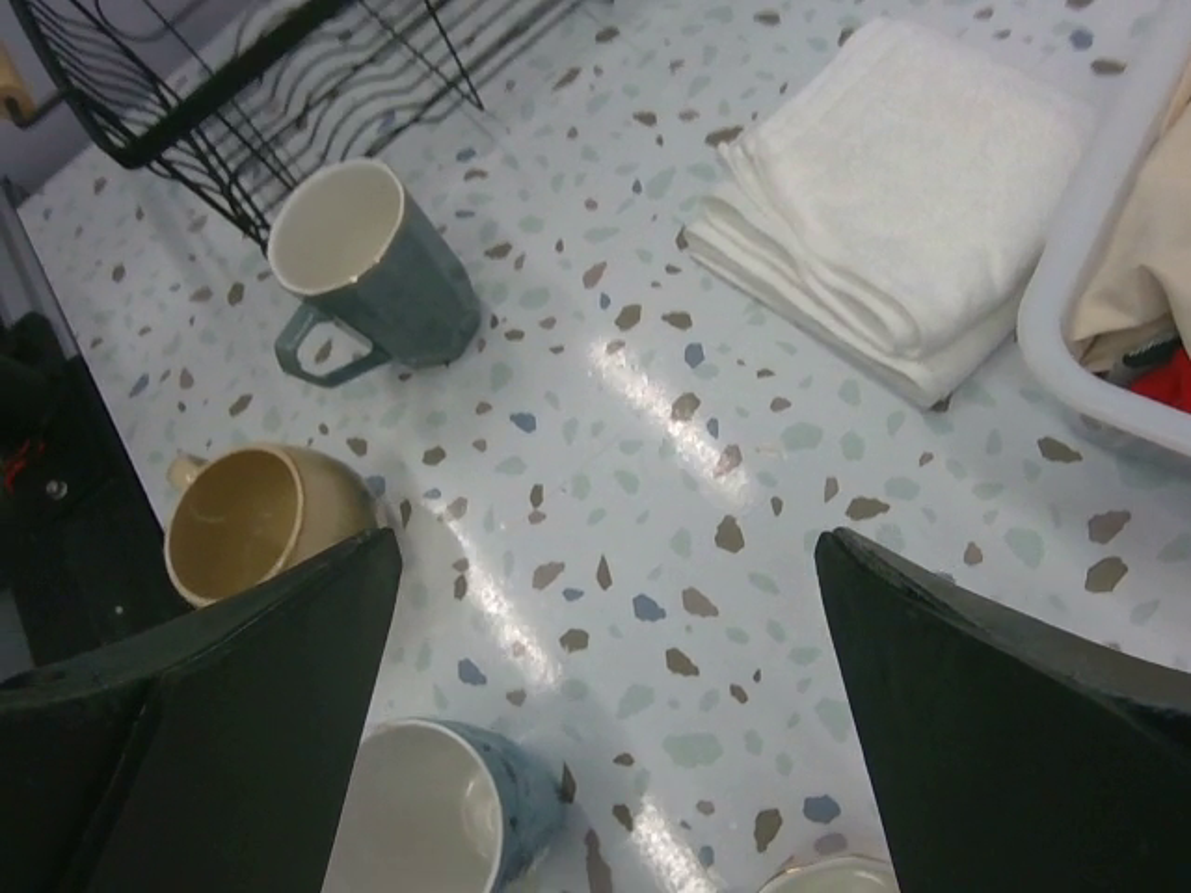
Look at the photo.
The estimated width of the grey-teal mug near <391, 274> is 91mm.
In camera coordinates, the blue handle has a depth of 385mm.
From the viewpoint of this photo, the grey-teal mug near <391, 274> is 375mm away.
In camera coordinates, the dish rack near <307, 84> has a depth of 609mm.
